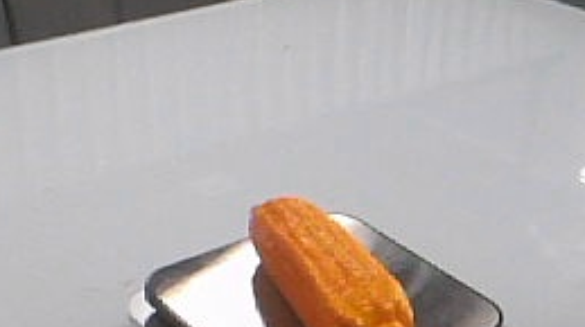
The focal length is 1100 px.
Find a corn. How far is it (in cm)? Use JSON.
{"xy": [346, 298], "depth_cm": 48.1}
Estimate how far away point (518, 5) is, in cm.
107.6
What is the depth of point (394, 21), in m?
1.031
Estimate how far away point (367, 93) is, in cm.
88.1
